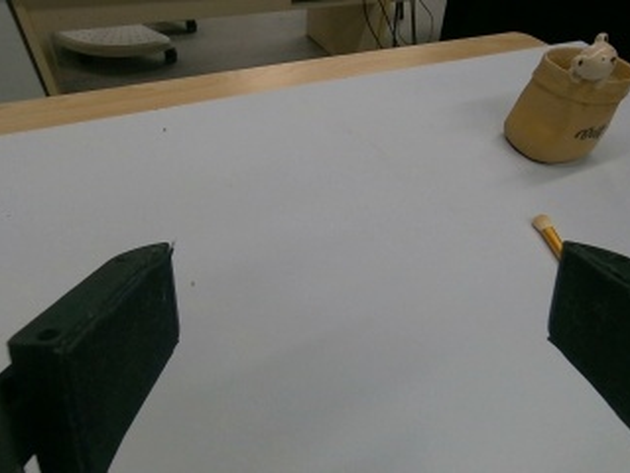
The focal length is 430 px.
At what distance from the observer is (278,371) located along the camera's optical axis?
0.223 metres

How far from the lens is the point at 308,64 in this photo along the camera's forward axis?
0.529m

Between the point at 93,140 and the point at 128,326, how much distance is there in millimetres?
329

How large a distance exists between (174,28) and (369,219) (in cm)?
214.0

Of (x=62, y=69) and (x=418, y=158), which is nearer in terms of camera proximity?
(x=418, y=158)

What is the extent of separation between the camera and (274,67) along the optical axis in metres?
0.514

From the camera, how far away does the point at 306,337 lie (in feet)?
0.780

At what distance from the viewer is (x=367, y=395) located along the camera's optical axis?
21.7 cm

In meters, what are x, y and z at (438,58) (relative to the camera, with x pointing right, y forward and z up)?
(0.166, 0.575, 0.241)

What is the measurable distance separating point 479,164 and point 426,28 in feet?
6.003

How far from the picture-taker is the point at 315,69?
51.8cm

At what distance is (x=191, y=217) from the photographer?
298 millimetres

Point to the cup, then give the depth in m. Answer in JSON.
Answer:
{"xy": [566, 111], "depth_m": 0.344}

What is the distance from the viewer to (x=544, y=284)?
27.8cm

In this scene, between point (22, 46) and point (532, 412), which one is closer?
point (532, 412)

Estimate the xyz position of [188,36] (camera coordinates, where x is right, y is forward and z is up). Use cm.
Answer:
(-59.8, 200.9, 94.1)

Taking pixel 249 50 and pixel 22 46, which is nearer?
pixel 22 46

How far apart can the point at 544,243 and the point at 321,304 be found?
17.3 centimetres
